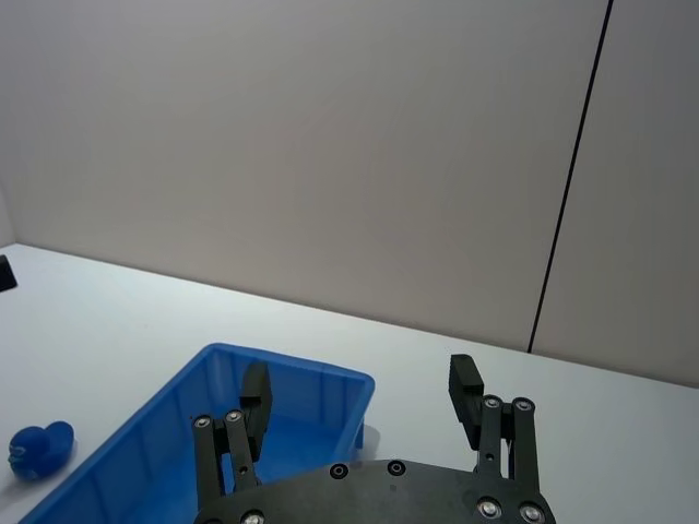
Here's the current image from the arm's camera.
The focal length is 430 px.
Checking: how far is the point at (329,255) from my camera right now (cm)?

61.6 centimeters

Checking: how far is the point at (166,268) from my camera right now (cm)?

73.5 centimeters

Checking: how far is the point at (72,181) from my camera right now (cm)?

74.1 centimeters

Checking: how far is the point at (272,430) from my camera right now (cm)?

42.1 centimeters

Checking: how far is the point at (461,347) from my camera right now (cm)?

56.2 centimeters

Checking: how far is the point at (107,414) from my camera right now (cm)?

44.4 centimeters

